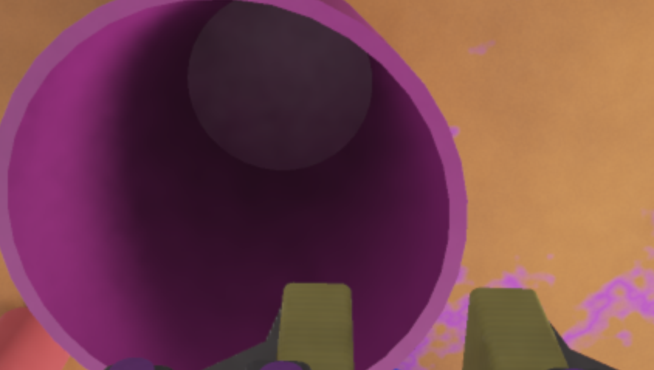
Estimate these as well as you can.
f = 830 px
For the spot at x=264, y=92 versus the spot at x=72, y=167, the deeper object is the spot at x=264, y=92.
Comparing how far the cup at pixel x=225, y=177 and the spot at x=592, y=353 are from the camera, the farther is the spot at x=592, y=353.
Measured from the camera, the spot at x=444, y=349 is 10.4 in away.
